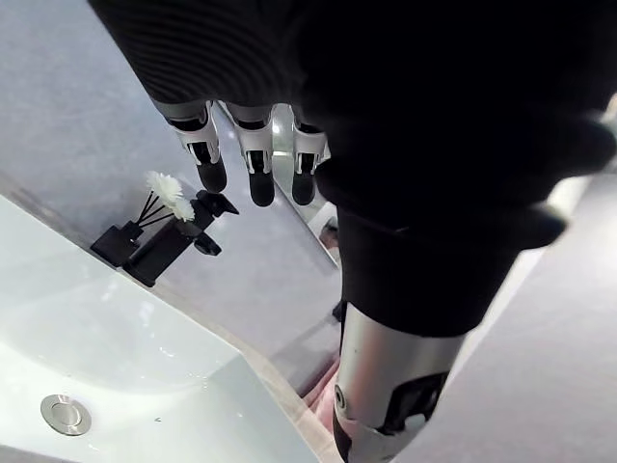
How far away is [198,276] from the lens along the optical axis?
0.590 m

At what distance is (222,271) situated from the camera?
619 mm

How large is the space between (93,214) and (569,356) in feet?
4.727

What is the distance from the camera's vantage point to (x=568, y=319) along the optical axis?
1070 millimetres

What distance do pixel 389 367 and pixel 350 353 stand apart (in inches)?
0.49

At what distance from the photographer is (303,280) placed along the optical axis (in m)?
0.762

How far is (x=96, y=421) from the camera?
1.120 feet

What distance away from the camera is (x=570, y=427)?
2.984 feet

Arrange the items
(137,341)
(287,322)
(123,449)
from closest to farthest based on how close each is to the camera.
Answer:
1. (123,449)
2. (137,341)
3. (287,322)

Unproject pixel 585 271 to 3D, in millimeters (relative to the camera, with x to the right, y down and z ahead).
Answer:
(1034, 116, 1097)

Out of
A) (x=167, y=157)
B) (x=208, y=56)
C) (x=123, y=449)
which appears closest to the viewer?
(x=208, y=56)

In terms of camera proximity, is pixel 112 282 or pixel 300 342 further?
pixel 300 342

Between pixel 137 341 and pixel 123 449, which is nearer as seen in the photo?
pixel 123 449

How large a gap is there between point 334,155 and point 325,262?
2.407ft

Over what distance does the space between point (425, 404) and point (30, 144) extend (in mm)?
573

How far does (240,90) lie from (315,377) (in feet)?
3.078

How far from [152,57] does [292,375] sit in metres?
0.867

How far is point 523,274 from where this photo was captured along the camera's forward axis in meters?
1.241

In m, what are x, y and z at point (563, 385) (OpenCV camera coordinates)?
(0.854, 0.496, 0.985)

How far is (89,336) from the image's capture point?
0.364 m

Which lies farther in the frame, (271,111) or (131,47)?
(271,111)

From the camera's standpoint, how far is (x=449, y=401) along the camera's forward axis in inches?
48.23

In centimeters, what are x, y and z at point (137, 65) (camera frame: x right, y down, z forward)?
(-5.0, -4.9, 8.1)
